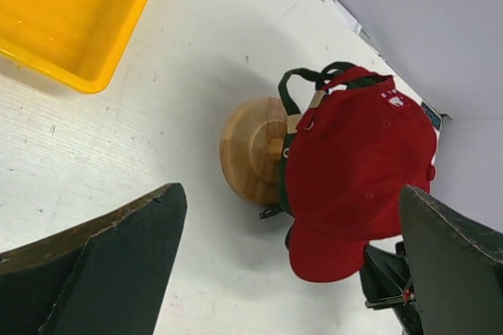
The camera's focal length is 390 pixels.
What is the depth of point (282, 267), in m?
0.61
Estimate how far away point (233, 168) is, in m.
0.52
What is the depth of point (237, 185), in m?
0.53
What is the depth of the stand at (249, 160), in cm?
54.3
